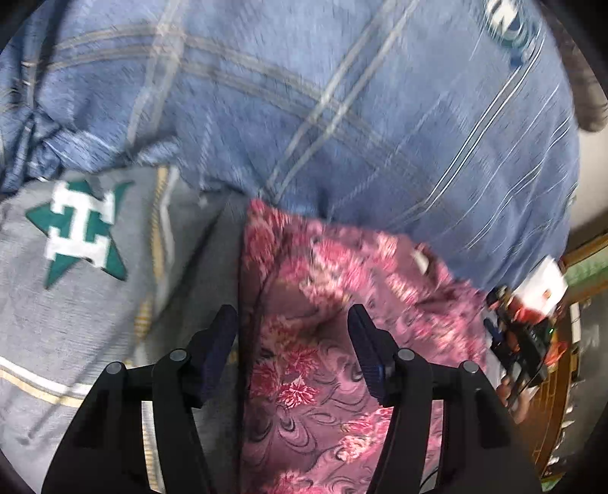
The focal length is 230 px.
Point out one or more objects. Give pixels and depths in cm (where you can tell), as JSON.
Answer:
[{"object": "green star emblem", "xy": [80, 228]}, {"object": "small pink floral garment", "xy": [323, 342], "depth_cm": 13.3}, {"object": "blue plaid blanket", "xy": [342, 114], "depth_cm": 12.7}, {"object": "grey bed cover", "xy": [76, 323]}]

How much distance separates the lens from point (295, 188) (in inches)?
6.28

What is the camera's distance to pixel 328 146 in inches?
5.56

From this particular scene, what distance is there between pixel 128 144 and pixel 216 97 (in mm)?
67

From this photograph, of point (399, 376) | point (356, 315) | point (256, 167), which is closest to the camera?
point (399, 376)

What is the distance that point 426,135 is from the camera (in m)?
0.139

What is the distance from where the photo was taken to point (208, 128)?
121mm

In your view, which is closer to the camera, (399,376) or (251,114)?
(399,376)

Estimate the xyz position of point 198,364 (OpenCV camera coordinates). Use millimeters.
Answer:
(-34, 40, 69)

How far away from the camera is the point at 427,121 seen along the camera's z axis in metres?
0.132

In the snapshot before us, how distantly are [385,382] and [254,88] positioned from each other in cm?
15.4

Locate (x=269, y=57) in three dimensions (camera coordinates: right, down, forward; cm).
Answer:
(-1.5, -10.8, 9.8)

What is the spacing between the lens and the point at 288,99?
0.385ft

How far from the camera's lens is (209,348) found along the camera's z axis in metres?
0.078

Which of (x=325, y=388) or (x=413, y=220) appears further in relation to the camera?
(x=413, y=220)

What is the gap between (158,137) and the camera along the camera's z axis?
11.7 cm

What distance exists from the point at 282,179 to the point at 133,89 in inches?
4.74

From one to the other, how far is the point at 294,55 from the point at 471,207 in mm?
217
